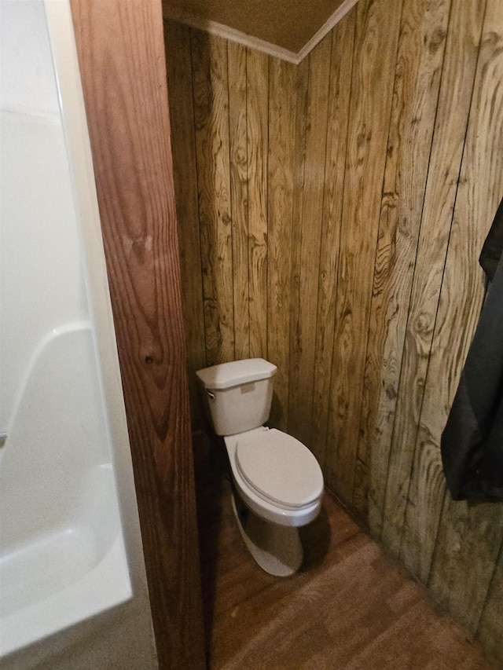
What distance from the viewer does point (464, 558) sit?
102cm

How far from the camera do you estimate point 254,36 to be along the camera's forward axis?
132 centimetres

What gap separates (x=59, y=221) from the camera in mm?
1143

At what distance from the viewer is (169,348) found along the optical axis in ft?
2.16

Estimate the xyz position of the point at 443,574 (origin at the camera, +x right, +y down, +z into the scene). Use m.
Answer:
(0.70, 0.88, 1.10)

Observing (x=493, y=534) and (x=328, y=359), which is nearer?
(x=493, y=534)

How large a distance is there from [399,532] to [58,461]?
1.45 m

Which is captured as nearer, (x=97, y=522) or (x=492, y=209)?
(x=492, y=209)

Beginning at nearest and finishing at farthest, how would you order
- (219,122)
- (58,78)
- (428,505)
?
(58,78) < (428,505) < (219,122)

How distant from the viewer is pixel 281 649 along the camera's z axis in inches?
40.5

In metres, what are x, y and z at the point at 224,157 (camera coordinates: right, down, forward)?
(-0.13, -0.83, 1.41)

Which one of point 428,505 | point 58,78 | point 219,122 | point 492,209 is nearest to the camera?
point 58,78

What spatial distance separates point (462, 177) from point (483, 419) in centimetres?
69

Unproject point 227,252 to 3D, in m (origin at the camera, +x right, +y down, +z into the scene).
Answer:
(-0.12, -0.42, 1.52)

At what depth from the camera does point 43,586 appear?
113cm

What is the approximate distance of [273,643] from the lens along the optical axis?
1.04 metres

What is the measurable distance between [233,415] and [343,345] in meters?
0.62

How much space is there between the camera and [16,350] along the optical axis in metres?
1.15

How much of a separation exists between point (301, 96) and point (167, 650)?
7.19 ft

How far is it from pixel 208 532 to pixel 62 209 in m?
1.56

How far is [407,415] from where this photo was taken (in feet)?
3.76

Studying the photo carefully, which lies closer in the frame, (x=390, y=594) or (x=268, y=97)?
(x=390, y=594)

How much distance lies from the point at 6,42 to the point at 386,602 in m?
2.43
